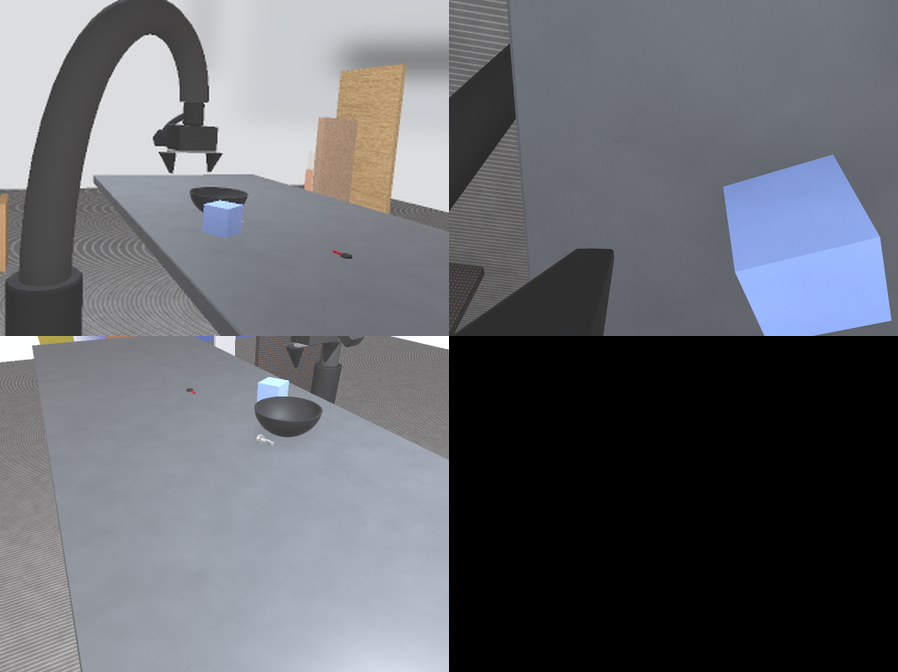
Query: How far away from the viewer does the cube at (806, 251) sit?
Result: 6.4 in
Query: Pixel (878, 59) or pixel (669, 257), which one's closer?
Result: Pixel (878, 59)
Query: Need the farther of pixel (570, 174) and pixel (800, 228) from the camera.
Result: Pixel (570, 174)
